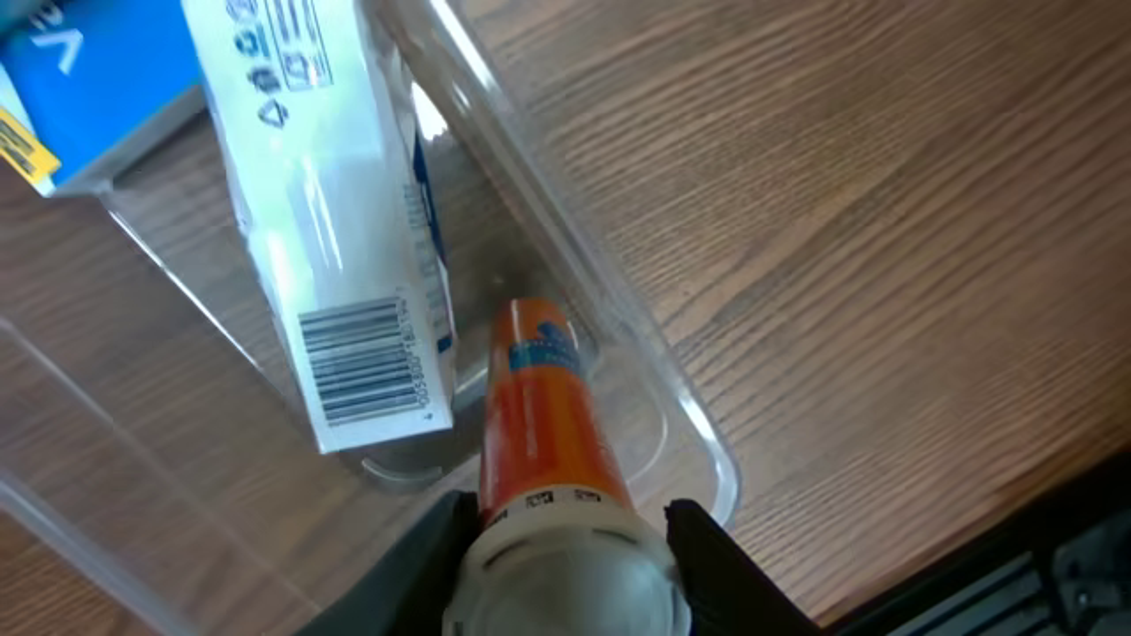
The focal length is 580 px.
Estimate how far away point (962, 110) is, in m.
0.235
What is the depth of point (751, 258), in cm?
23.7
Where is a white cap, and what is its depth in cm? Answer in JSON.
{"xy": [571, 575], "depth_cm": 7.4}
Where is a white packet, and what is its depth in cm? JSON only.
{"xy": [331, 200], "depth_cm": 13.0}
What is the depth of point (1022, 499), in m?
0.297
